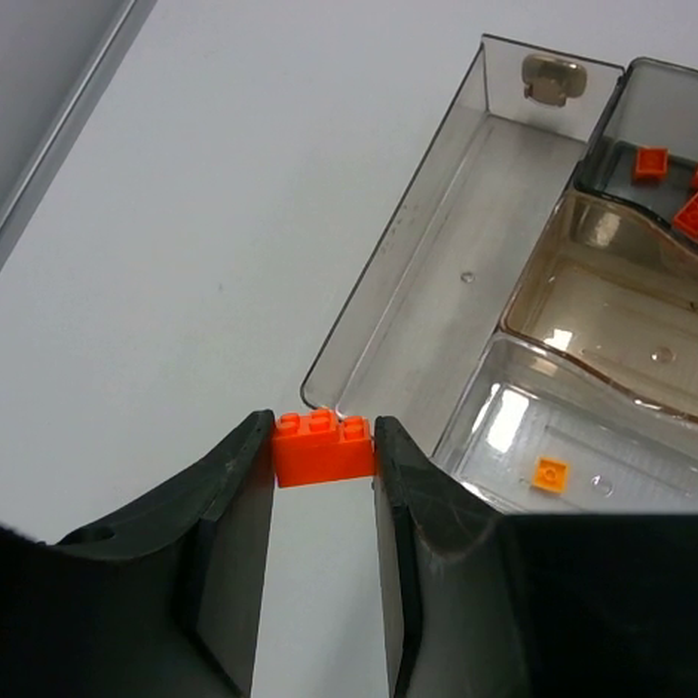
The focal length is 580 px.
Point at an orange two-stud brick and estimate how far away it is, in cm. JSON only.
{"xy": [317, 446], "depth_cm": 13.7}
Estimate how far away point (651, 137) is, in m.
0.334
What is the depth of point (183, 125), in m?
0.435
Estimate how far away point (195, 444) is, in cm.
37.1
